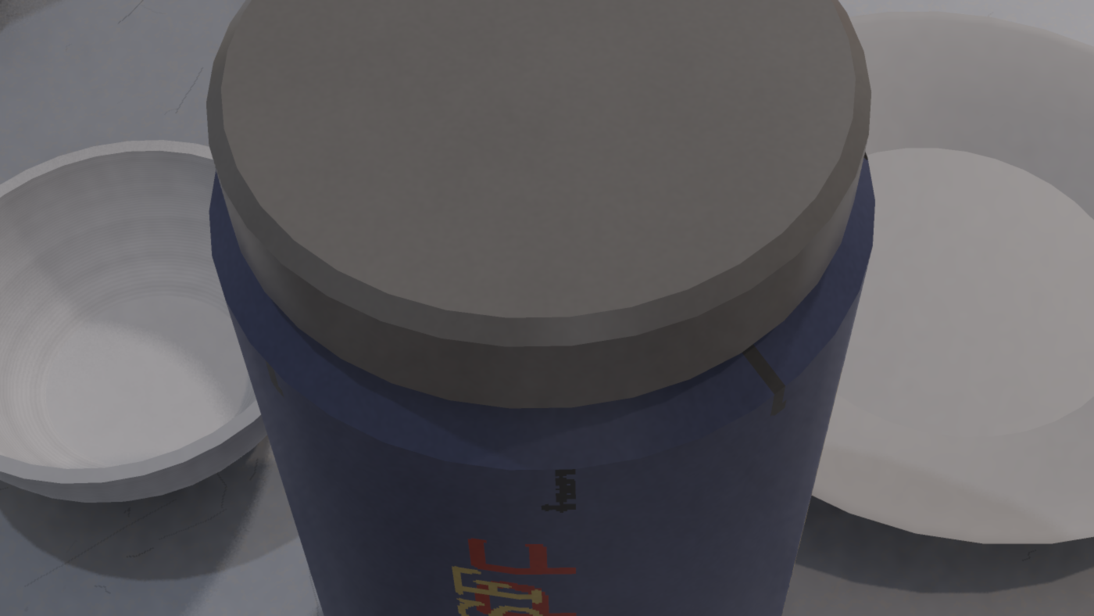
Input: Farther one, point (826, 338) or point (1065, 325)?
[A] point (1065, 325) [B] point (826, 338)
Output: [A] point (1065, 325)
Input: How far away from the viewer does the bowl at (117, 327) sit?
[A] 0.659 m [B] 0.941 m [C] 0.462 m [D] 0.324 m
Output: [D] 0.324 m
Input: Please report the distance between the lens and point (368, 313).
[A] 0.150 m [B] 0.562 m [C] 0.290 m [D] 1.088 m
Output: [A] 0.150 m
Input: Quick one: point (74, 238) nearer the lens than point (355, 609)?
[A] No [B] Yes
Output: [A] No
Input: depth from camera for point (488, 356)
[A] 0.092 m [B] 0.149 m [C] 0.243 m [D] 0.396 m
Output: [B] 0.149 m
Input: how far is the bowl at (117, 327) from point (74, 238) in real life
[A] 0.005 m [B] 0.010 m [C] 0.045 m [D] 0.021 m
Output: [D] 0.021 m
